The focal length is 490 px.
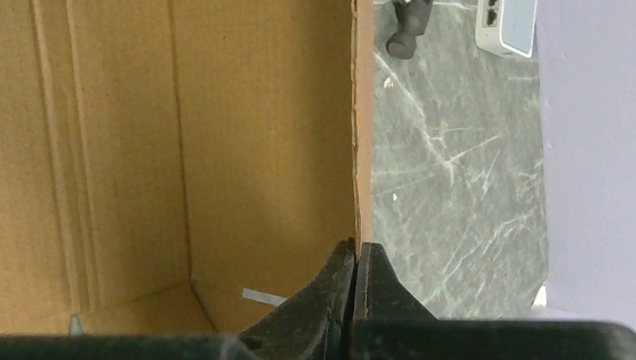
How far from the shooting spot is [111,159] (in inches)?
7.65

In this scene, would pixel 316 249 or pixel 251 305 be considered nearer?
pixel 316 249

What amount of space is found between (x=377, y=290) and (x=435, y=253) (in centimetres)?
29.6

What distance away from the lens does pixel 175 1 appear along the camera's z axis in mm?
203

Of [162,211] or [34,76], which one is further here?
[162,211]

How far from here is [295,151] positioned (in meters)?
0.178

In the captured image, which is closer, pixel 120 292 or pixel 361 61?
pixel 361 61

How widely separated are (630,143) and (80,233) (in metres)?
0.495

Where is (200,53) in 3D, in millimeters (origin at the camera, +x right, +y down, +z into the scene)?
(-45, -49, 200)

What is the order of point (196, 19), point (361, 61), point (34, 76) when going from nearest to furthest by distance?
point (361, 61)
point (34, 76)
point (196, 19)

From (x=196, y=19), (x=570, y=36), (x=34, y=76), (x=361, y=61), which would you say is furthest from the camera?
(x=570, y=36)

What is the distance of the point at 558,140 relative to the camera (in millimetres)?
521

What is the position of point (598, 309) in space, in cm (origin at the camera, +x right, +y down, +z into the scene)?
(35.8, 16.6, 58.2)

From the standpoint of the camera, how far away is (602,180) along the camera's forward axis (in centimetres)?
50.5

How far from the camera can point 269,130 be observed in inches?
7.26

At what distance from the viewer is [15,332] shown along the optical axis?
178 millimetres

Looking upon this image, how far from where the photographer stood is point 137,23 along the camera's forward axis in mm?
196

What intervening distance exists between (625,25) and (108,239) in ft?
1.510

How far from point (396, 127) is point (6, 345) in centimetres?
30.4

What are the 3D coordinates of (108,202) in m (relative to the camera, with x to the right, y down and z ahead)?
(-0.078, 0.009, 0.195)

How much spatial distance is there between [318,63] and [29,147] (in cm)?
10.0

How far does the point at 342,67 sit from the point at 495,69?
1.002 ft

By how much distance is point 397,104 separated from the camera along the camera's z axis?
1.061ft
